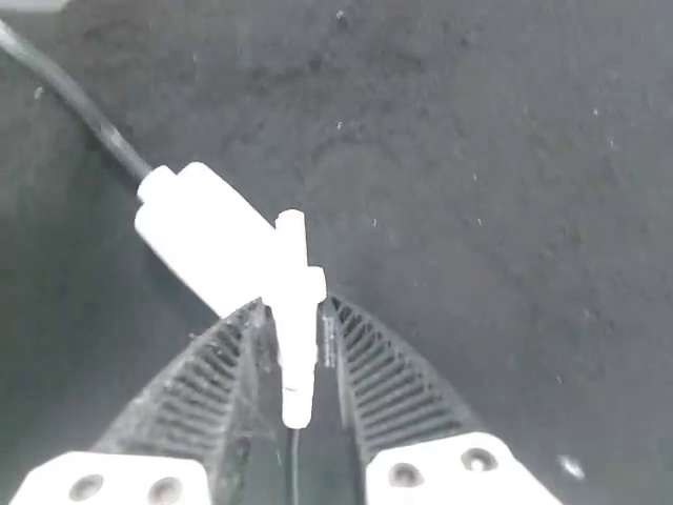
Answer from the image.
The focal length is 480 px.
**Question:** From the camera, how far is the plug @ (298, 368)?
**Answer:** The depth is 12.2 centimeters.

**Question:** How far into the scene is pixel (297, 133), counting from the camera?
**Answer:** Close to 18.1 centimeters.

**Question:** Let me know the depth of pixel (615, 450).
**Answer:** I'd estimate 19.1 centimeters.

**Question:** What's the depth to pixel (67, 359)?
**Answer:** Somewhere near 15.3 centimeters.

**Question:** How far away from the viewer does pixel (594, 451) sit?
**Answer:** 18.9 centimeters from the camera.

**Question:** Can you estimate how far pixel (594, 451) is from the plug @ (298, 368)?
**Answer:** 14.0 centimeters or so.

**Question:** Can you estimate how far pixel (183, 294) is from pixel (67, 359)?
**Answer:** About 4.0 centimeters.

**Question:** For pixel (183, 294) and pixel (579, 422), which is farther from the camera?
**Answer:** Pixel (579, 422), by depth.

